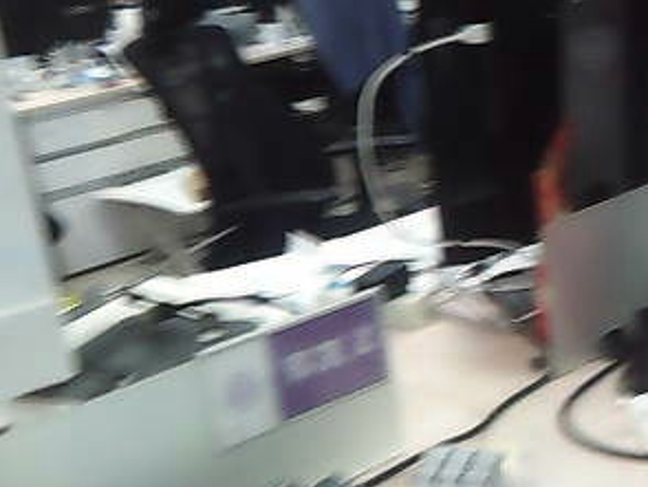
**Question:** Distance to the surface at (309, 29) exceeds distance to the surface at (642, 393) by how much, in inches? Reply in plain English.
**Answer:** The depth of the surface at (309, 29) minus the depth of the surface at (642, 393) comes out to 100.3 inches.

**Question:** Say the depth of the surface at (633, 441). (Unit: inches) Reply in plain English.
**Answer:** The surface at (633, 441) is at a depth of 34.6 inches.

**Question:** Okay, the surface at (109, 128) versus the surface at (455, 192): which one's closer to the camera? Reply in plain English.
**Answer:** Between the surface at (109, 128) and the surface at (455, 192), the one more in the foreground is the surface at (455, 192).

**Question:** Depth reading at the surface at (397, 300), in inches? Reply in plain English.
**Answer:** The estimated depth of the surface at (397, 300) from the camera is 47.5 inches.

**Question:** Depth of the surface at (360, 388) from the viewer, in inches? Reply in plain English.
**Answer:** Looking through the camera, the surface at (360, 388) is about 33.8 inches away.

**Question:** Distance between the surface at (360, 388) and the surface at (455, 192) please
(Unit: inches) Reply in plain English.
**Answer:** Measured point to point, the surface at (360, 388) and the surface at (455, 192) are 14.5 inches apart.

